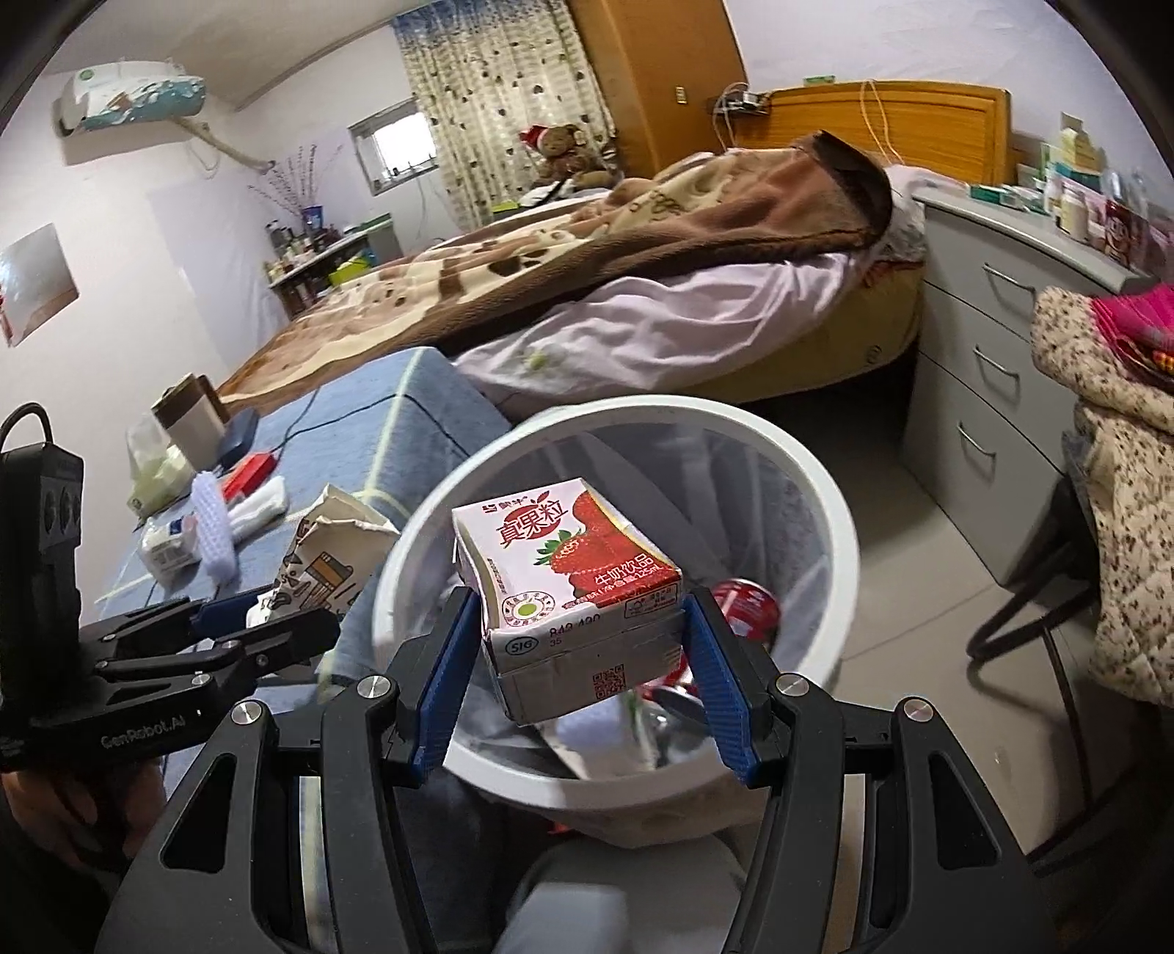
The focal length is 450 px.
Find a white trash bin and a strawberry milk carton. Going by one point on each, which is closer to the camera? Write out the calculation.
White trash bin: at (723, 488), depth ≈ 28.2 cm
Strawberry milk carton: at (580, 601), depth ≈ 10.4 cm
Compare the depths: 10.4 < 28.2
Answer: strawberry milk carton
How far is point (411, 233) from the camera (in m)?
2.38
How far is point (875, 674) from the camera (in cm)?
53.3
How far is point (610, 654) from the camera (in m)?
0.11
